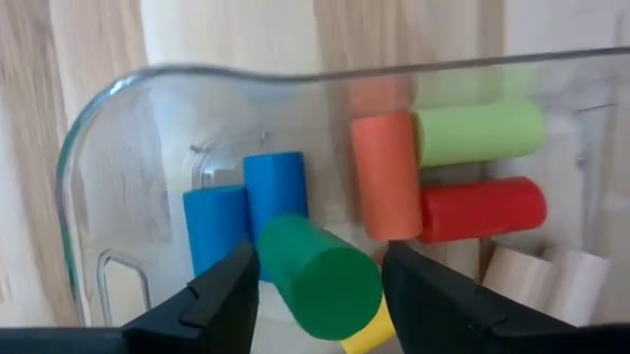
If the dark green cylinder at 318,275 were pushed straight toward the light green cylinder at 478,132, which way would it move from the camera's view, left or right?
right
If this photo were converted to a disparity image with closer points shown lighter, which would be darker, the orange cylinder at 385,172 or the dark green cylinder at 318,275?
the orange cylinder
Would a sideways shift to the camera's right take the gripper away from or toward the red cylinder at 478,209?
toward
Would a student be correct in claiming the camera is closer to the light green cylinder at 478,132 than to the dark green cylinder at 318,275?
no
If the photo is rotated 180 degrees, on which side of the red cylinder at 478,209 does the dark green cylinder at 318,275 appear, left or right?
right
